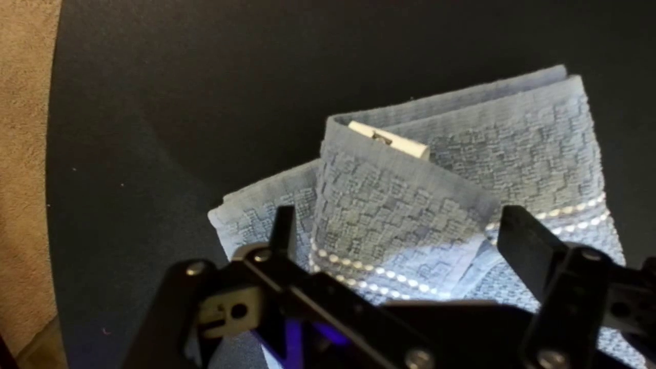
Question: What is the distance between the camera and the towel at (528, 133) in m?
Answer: The camera is separated from the towel at (528, 133) by 0.165 m.

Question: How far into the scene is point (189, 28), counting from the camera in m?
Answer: The z-distance from the camera to point (189, 28) is 0.193 m.

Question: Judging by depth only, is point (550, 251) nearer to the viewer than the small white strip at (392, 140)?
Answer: Yep.

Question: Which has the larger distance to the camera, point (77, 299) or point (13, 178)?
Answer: In terms of distance to the camera, between point (77, 299) and point (13, 178) the larger belongs to point (13, 178).

